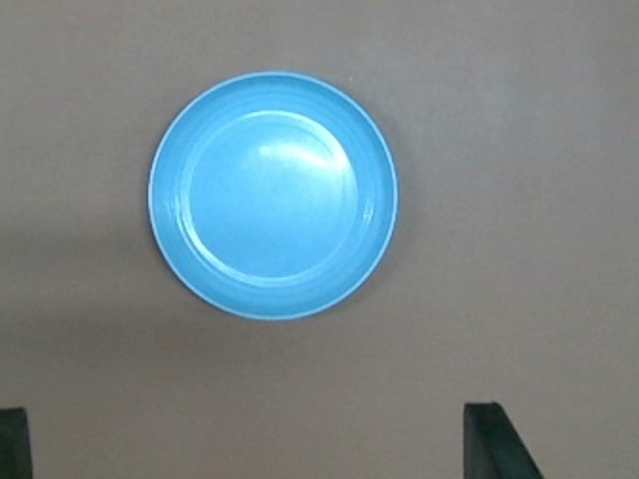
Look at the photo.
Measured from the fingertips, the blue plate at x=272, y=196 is 0.440 m away.
